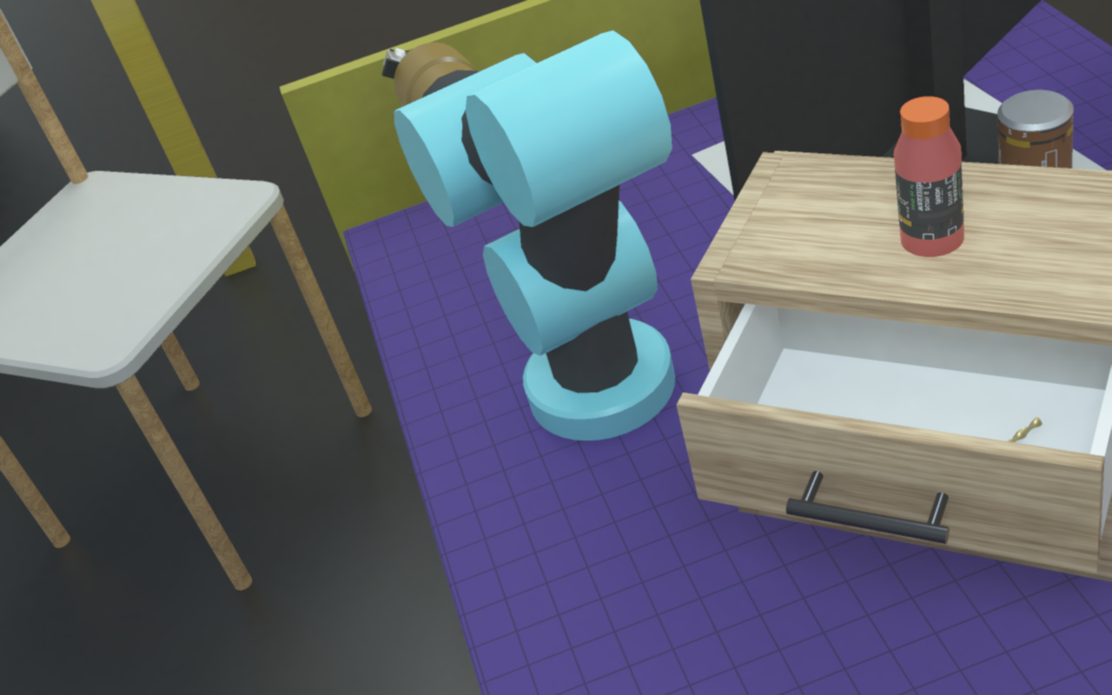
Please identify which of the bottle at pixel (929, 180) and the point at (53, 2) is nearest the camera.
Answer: bottle at pixel (929, 180)
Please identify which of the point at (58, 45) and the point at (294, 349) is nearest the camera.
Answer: point at (294, 349)
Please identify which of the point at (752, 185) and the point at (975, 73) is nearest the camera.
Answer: point at (752, 185)
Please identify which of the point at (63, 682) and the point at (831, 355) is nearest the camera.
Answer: point at (831, 355)
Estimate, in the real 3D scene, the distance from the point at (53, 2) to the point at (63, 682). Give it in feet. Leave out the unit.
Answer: 9.0
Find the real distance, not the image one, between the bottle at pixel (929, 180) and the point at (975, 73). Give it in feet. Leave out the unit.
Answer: 2.4
